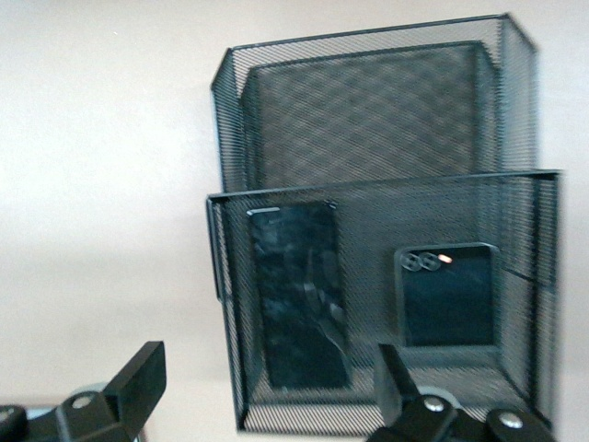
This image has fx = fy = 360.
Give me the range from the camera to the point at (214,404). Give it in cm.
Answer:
It's roughly 47.1 centimetres from the lens.
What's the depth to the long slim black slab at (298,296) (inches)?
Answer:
11.5 inches from the camera.
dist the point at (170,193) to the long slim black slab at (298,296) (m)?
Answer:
~0.236 metres
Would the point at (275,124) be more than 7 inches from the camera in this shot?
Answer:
Yes.
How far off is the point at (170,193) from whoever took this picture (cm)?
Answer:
Approximately 43.9 centimetres.
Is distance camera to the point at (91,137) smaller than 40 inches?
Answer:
Yes.
